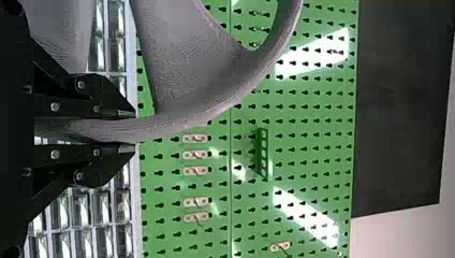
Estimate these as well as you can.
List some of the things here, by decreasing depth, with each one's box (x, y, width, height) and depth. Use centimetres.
black panel: [353, 0, 101, 217], 99.6 cm
green metal bracket: [255, 128, 18, 53], 72.4 cm
green pegboard: [141, 0, 217, 258], 71.1 cm

